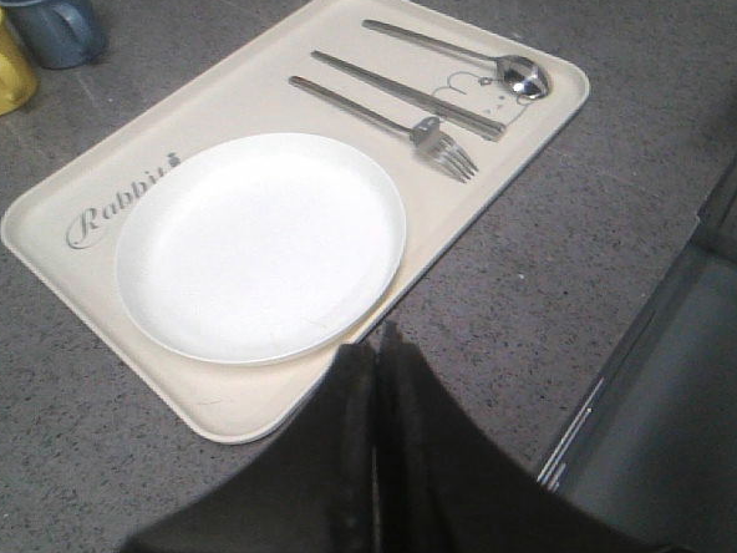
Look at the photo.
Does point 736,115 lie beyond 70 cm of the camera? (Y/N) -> N
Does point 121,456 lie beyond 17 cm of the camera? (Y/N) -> Y
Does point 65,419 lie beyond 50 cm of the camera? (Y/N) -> N
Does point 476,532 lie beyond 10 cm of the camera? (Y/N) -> N
